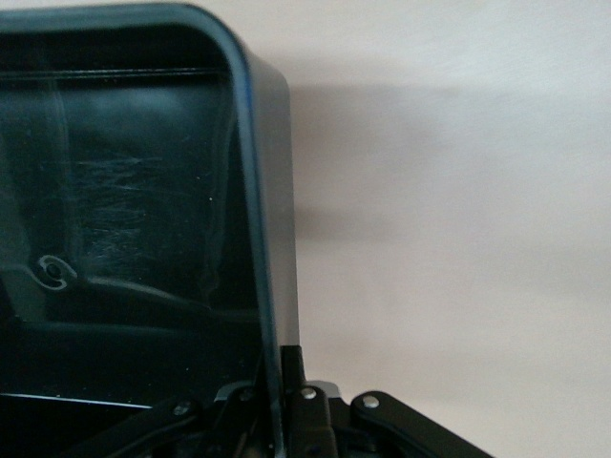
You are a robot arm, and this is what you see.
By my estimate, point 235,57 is 7.3 cm from the camera.
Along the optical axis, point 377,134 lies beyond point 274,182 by 15.4 cm.
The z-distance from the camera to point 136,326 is 22.6 cm.
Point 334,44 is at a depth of 23.3 cm.
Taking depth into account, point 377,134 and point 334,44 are 6.3 cm apart.
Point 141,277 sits 21.2 cm from the camera.
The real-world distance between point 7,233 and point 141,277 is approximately 7.9 cm.
